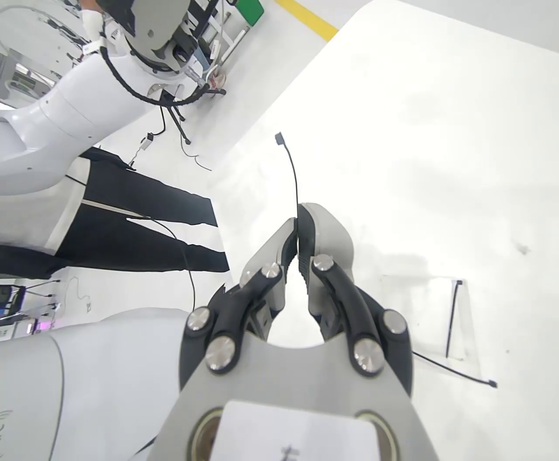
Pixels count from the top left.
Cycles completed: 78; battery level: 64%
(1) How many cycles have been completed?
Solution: A total of 78 cycles have been completed.
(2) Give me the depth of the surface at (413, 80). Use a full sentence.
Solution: The range from the camera to the surface at (413, 80) is 31.9 cm.
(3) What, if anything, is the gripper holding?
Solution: The gripper is holding a thin black cable tie between its fingers.
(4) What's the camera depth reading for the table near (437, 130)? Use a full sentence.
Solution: The table near (437, 130) is at a depth of 28.1 cm.
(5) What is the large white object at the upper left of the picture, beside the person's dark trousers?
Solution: A robot arm
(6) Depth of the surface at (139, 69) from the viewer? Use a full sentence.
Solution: In this image, the depth of the surface at (139, 69) is roughly 25.3 cm.
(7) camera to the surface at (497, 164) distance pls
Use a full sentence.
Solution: From where the picture was taken, the surface at (497, 164) is about 23.7 cm away.
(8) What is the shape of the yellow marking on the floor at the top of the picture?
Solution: A straight stripe
